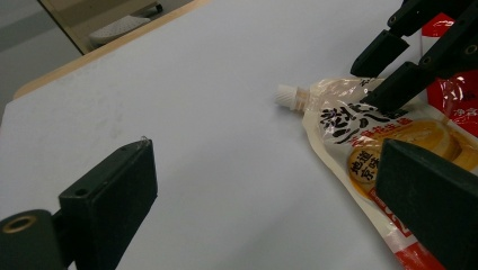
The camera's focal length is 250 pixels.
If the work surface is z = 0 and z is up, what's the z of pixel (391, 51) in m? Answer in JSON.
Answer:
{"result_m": 0.027}
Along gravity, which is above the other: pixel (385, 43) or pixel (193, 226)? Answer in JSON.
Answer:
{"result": "pixel (385, 43)"}
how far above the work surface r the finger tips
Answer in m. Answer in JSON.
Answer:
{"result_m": 0.069}
